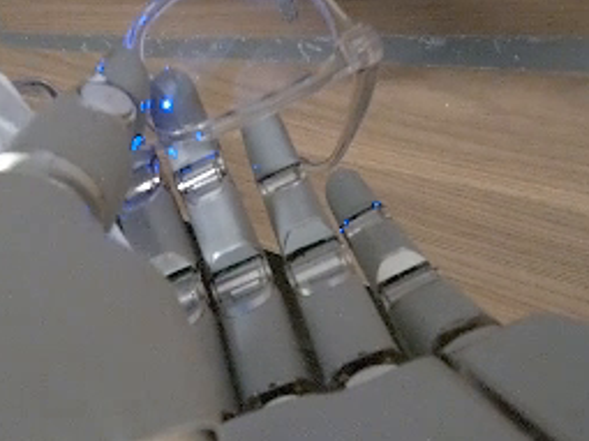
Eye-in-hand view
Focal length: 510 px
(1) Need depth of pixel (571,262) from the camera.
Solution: It's 38.6 cm away.
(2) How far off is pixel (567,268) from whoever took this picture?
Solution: About 39.3 cm.
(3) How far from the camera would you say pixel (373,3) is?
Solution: About 31.9 cm.
